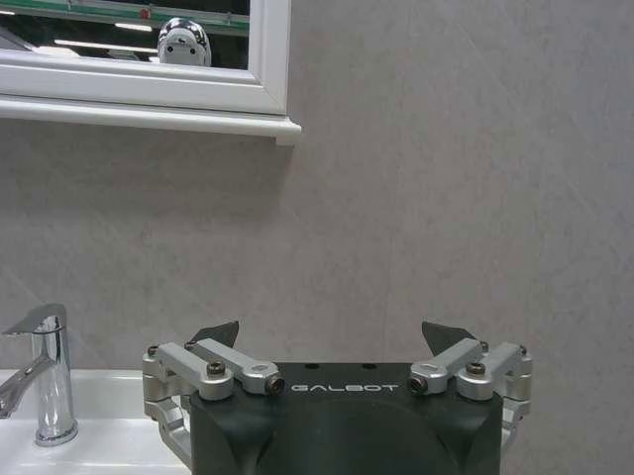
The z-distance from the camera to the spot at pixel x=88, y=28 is 47.7 centimeters.
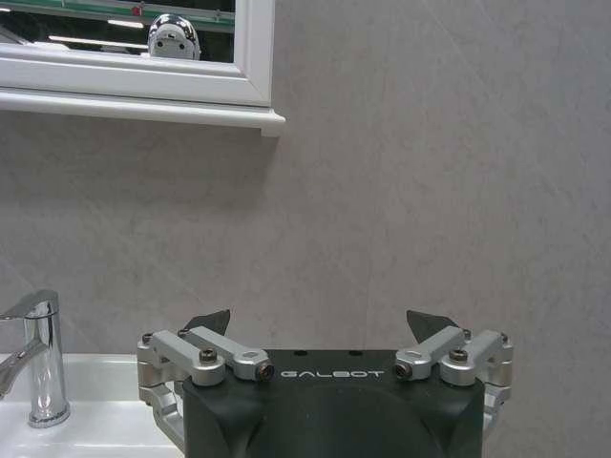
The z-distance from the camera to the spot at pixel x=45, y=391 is 52.2 centimeters.
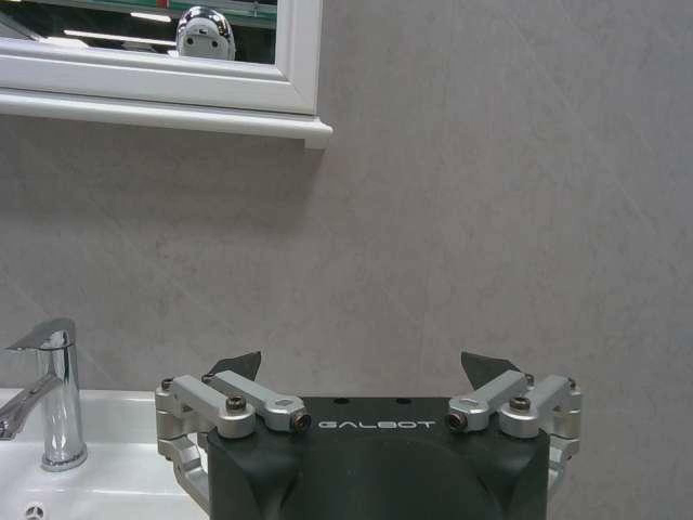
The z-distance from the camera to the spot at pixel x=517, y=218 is 62.7 centimeters.
